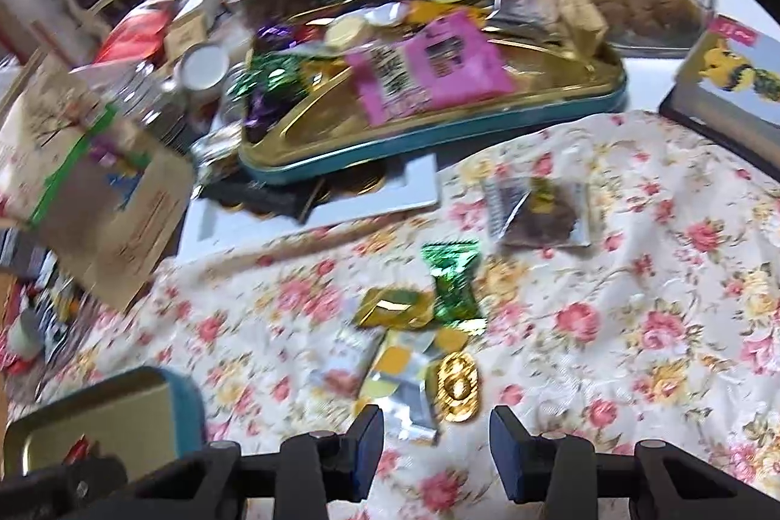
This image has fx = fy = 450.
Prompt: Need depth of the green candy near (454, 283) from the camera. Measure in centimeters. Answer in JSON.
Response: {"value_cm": 26.0}

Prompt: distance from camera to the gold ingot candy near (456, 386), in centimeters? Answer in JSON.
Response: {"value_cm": 24.8}

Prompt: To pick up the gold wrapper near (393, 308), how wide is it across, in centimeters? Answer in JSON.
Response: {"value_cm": 2.5}

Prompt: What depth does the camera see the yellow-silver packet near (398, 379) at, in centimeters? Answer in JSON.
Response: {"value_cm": 25.3}

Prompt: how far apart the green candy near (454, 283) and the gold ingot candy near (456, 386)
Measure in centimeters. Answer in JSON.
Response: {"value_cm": 5.9}

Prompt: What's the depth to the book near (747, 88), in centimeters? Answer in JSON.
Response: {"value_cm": 24.8}

